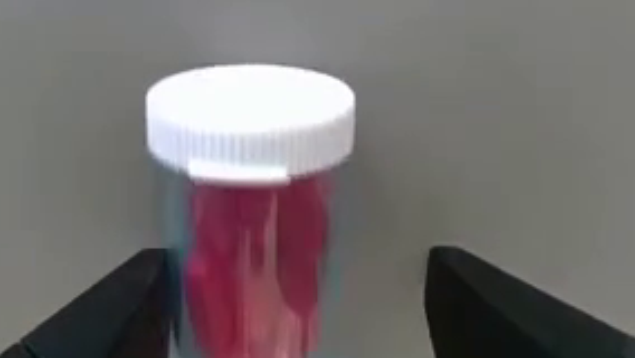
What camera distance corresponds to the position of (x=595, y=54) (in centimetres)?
10.3

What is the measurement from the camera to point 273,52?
10.6 cm

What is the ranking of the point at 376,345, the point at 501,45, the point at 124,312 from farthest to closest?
1. the point at 376,345
2. the point at 501,45
3. the point at 124,312

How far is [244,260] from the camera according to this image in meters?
0.097

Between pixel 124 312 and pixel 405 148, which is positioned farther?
pixel 405 148

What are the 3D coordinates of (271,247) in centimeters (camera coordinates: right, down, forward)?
(-0.6, 0.9, 9.7)

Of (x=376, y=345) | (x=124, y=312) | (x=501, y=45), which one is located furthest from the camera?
(x=376, y=345)

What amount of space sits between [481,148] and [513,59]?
1.4 centimetres

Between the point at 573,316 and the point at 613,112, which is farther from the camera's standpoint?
the point at 613,112

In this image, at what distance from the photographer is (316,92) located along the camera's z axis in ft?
0.326

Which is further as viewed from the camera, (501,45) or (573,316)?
(501,45)

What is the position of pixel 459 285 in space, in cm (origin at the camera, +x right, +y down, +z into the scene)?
(1.8, 1.3, 9.5)

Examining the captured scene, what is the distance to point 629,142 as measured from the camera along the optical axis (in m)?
0.108

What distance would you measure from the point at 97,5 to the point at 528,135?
66 millimetres

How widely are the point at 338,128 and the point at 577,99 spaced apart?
0.119ft

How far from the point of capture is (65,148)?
114 millimetres

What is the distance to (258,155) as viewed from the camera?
8.8 centimetres

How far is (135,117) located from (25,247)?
0.106ft

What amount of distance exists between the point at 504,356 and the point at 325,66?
47 mm

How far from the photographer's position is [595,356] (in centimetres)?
7.4

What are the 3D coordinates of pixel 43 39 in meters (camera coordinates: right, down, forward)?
(-0.042, -0.021, 0.108)

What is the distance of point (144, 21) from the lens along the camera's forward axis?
0.346ft
